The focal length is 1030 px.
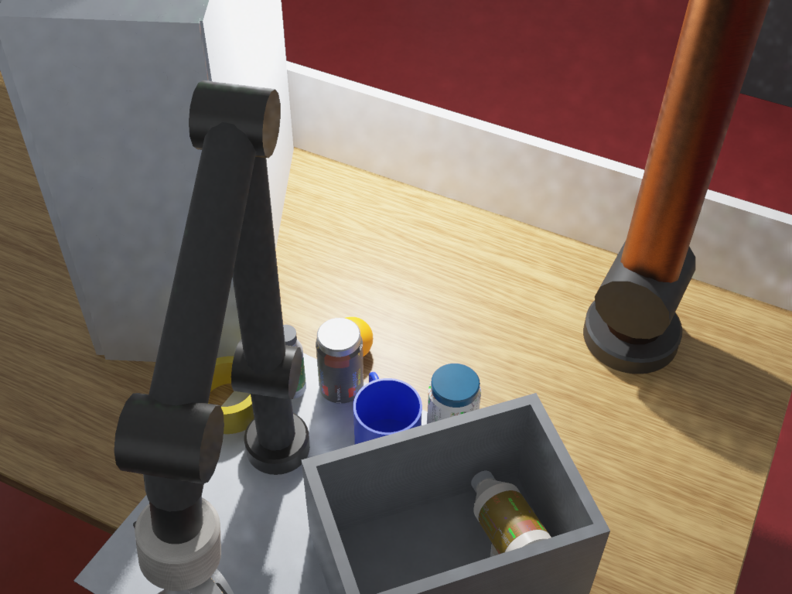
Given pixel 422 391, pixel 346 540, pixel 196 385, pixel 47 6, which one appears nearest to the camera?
pixel 196 385

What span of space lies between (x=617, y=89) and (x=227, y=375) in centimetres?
192.0

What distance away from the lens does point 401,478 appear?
1286 mm

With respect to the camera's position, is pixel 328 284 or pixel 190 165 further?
pixel 328 284

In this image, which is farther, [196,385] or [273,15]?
[273,15]

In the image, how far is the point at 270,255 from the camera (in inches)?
43.98

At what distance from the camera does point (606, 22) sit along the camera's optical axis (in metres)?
3.24

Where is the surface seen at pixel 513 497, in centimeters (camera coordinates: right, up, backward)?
(14.4, -24.5, -126.3)

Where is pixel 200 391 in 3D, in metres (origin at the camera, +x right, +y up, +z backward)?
(-0.165, -0.080, -0.870)

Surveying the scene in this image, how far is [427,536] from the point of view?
52.22 inches

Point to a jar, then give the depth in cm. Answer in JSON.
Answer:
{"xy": [339, 360], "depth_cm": 138.7}

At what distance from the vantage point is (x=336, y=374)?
1.41 m

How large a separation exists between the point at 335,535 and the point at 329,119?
32.79 inches

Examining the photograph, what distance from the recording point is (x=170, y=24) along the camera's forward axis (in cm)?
107.7

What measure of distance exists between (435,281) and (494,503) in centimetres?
46.3

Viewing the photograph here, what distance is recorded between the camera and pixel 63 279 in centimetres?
162.2

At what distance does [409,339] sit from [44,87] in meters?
0.65

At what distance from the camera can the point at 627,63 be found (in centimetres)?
310.1
